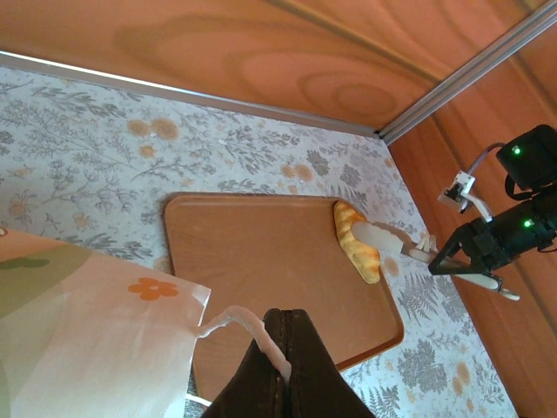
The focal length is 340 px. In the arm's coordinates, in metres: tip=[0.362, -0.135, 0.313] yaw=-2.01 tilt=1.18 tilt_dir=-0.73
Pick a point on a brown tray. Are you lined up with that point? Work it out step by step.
Brown tray: pixel (265, 252)
Where the gripper would land if lowered vertically: (87, 411)
Gap right in the picture ≈ 0.175 m
Gap up in the picture ≈ 0.211 m
Picture right, in the arm's axes = (cos(yaw), sin(yaw)) = (cos(-2.01), sin(-2.01)) = (-0.425, -0.905)
Picture up, in the arm's axes = (-sin(yaw), cos(yaw)) = (0.905, -0.425)
Move = gap right × picture right + gap up × picture up = 0.175 × (-0.425, -0.905) + 0.211 × (0.905, -0.425) = (0.117, -0.248) m
Goal = tip + move = (0.362, -0.135) + (0.117, -0.248) = (0.479, -0.383) m
Length of the move = √(0.117² + (-0.248)²) = 0.274 m
Lined up (within 0.02 m)? 0.274 ≥ 0.02, so no
